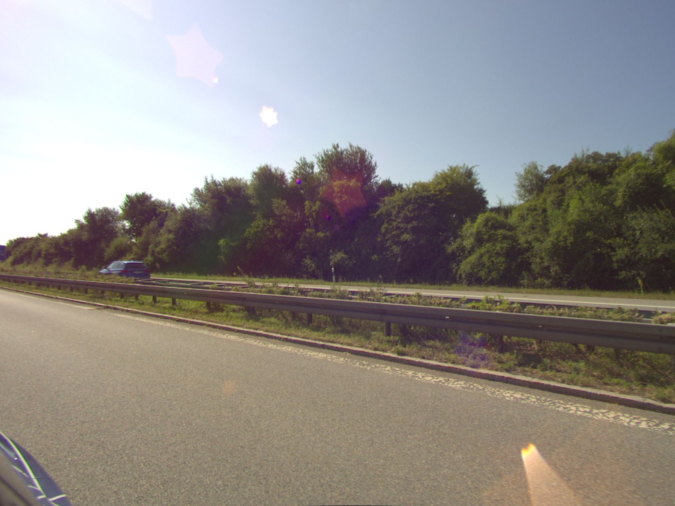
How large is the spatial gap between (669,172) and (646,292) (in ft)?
19.8

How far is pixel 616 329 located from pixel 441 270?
20.2 meters

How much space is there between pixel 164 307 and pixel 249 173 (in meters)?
29.9

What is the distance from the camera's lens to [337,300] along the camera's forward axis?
24.4ft

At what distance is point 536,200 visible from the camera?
22.6 meters

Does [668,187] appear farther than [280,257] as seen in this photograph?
No

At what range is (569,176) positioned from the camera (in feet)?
73.0

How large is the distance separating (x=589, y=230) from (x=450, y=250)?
7378mm

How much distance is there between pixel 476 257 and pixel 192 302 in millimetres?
15187

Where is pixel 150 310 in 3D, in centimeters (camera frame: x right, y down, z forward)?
(-513, 155, 1184)

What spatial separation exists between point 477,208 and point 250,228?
19.7 metres

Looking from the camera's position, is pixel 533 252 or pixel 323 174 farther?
pixel 323 174

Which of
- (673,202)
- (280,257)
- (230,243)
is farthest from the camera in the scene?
(230,243)

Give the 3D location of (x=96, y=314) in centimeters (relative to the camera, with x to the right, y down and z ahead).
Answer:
(-662, 164, 1194)

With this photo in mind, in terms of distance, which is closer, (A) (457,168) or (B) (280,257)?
(A) (457,168)

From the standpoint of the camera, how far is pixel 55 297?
17.8 m

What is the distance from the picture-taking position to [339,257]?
29487 mm

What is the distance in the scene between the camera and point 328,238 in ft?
103

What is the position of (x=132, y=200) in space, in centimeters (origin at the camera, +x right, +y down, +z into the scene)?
(-3016, -748, 6345)

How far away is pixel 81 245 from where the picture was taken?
73876 mm

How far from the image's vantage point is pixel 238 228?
135ft

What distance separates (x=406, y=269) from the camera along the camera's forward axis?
2641 centimetres

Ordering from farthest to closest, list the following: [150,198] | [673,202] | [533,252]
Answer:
[150,198] → [533,252] → [673,202]
